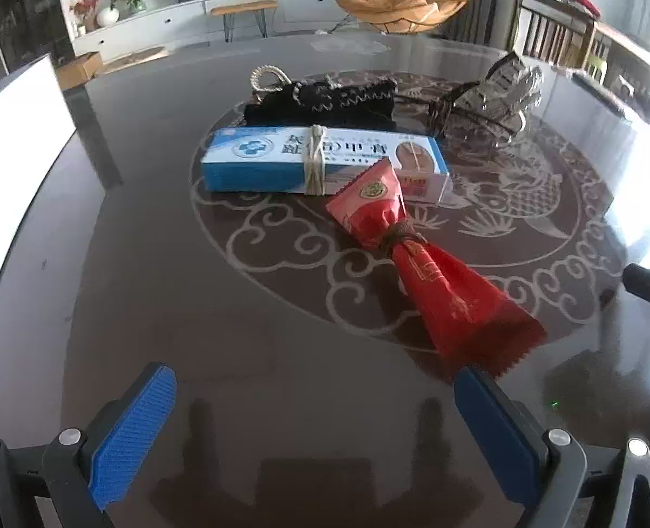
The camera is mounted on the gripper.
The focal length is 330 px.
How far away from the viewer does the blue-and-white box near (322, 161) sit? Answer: Roughly 17.4 centimeters from the viewpoint.
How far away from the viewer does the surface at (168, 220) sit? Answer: Roughly 18.1 centimeters from the viewpoint.
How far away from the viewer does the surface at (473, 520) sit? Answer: Roughly 9.0 centimeters from the viewpoint.
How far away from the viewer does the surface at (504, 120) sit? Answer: Roughly 22.9 centimeters from the viewpoint.
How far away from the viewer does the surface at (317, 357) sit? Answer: Roughly 13.4 centimeters from the viewpoint.
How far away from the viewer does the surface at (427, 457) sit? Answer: Roughly 10.8 centimeters from the viewpoint.
